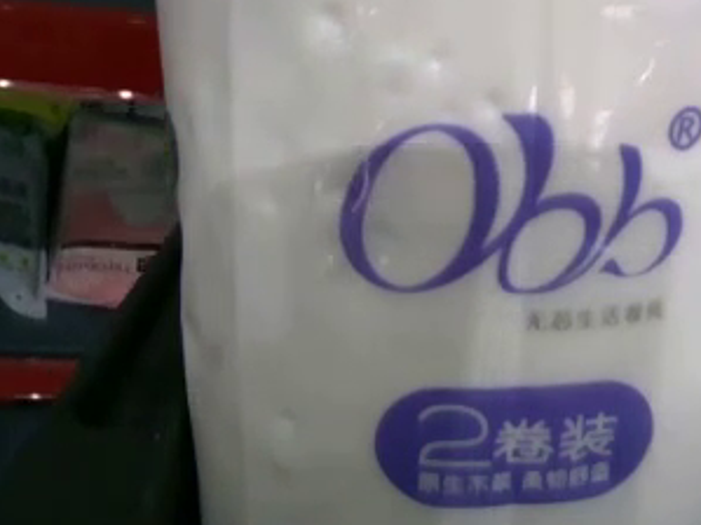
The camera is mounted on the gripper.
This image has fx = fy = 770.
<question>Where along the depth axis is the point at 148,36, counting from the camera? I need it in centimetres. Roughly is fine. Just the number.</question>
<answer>33</answer>
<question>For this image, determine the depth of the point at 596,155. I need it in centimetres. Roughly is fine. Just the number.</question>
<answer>7</answer>
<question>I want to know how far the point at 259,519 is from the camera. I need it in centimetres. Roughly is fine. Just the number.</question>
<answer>8</answer>
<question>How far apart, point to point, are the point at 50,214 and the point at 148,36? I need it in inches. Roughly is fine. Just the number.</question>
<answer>18</answer>
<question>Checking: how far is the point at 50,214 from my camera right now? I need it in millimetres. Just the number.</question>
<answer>744</answer>
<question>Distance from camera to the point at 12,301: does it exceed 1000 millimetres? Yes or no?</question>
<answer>No</answer>
